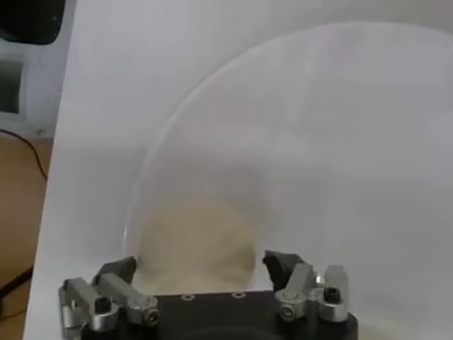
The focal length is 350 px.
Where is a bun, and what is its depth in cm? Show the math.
Position in the image: (196, 244)
Endpoints: (139, 246), (254, 246)
Size in the image = 254 - 139 = 115 px
Actual size ≈ 8.2 cm
Distance = focal length * actual size / size in the image = 350 * 8.2 / 115 = 25.0 cm
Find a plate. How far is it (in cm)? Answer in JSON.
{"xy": [349, 140], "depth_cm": 24.4}
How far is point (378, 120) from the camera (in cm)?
24.0
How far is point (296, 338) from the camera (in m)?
0.136
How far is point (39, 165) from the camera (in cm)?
105.3
